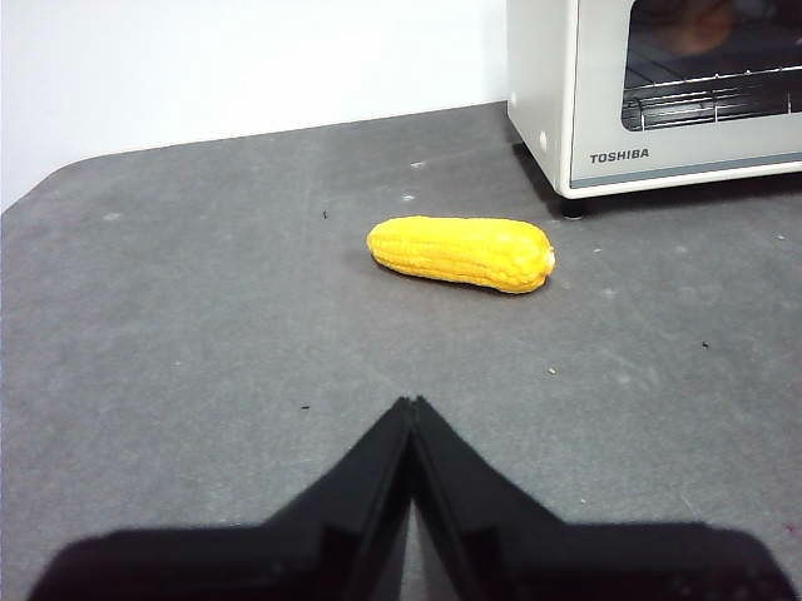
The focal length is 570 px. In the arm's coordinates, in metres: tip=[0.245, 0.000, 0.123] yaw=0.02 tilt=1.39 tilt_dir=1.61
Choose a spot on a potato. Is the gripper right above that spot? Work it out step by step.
Potato: pixel (701, 24)
Where the gripper would land: below the picture
Error right in the picture ≈ 0.184 m
Error up in the picture ≈ 0.302 m
Picture right, in the arm's axes = (cos(yaw), sin(yaw)) = (cos(0.02), sin(0.02)) = (1.000, 0.020)
Picture up, in the arm's axes = (-sin(yaw), cos(yaw)) = (-0.020, 1.000)
Move = error right × picture right + error up × picture up = 0.184 × (1.000, 0.020) + 0.302 × (-0.020, 1.000) = (0.178, 0.306) m
Target = tip + move = (0.245, 0.000) + (0.178, 0.306) = (0.423, 0.306) m
Distance to move = √(0.178² + 0.306²) = 0.354 m
Lined up (within 0.02 m)? 0.354 ≥ 0.02, so no
